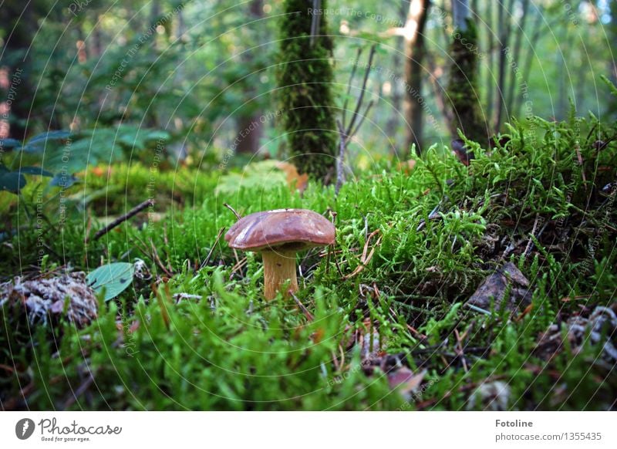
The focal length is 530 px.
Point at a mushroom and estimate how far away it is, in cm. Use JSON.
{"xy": [280, 241], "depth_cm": 37.1}
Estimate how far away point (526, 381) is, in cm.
31.3
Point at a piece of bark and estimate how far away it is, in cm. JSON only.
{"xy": [500, 288], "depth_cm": 39.3}
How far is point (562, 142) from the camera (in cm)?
45.0
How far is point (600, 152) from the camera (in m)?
0.443
